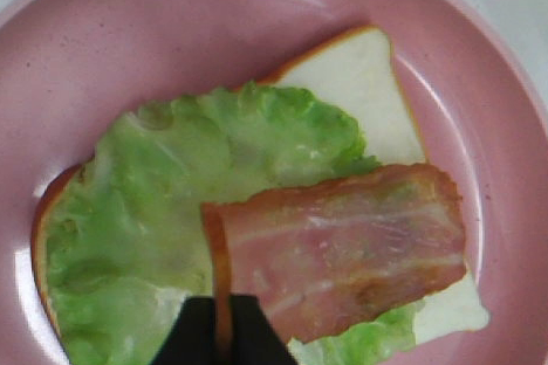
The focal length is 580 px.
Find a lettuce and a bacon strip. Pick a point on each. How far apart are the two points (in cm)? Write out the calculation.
Lettuce: at (138, 225), depth ≈ 16.5 cm
Bacon strip: at (348, 248), depth ≈ 16.2 cm
Difference in the image plane ≈ 6.0 cm
Depth difference = 16.5 − 16.2 = 0.3 cm
Total distance = √(difference in the image plane² + depth difference²) = √(6.0² + 0.3²) = 6.0 cm
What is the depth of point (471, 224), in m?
0.206
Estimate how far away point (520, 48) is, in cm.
21.3
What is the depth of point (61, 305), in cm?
17.3
